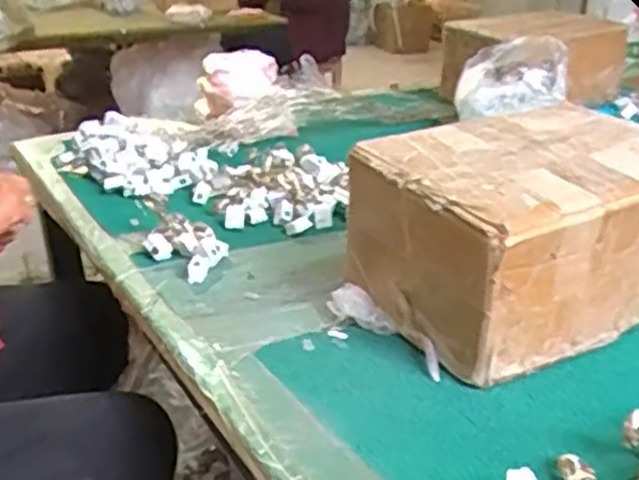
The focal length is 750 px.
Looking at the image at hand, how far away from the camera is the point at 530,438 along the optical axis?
0.526 metres

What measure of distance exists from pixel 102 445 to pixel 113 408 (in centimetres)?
3.6

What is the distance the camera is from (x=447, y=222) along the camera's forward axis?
555 mm

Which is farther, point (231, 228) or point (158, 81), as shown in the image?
point (158, 81)

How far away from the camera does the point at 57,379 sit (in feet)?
3.102

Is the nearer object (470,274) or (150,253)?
(470,274)

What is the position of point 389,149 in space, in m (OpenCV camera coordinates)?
(0.059, -0.077, 0.639)

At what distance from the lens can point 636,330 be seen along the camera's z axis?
65.7 cm

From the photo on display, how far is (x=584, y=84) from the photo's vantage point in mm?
1295

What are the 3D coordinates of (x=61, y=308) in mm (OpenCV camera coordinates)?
(-329, 87, 967)

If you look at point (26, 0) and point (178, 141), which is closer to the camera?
point (178, 141)

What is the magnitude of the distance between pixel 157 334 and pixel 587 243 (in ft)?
1.203

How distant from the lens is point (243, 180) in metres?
0.952

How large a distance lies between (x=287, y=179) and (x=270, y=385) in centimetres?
34.0

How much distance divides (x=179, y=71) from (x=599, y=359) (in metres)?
2.096

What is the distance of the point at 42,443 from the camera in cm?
71.4

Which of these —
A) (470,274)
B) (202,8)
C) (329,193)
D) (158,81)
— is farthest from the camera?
(158,81)

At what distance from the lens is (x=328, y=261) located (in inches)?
31.06

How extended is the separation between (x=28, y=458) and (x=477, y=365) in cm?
42.9

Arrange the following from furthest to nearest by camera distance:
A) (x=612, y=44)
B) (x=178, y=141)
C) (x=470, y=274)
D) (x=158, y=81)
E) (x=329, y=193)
(x=158, y=81) → (x=612, y=44) → (x=178, y=141) → (x=329, y=193) → (x=470, y=274)

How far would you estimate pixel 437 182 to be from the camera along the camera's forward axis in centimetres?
58.4

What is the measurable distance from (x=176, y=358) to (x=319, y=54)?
7.699 feet

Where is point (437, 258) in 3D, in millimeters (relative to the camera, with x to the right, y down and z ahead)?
(91, 14, 581)
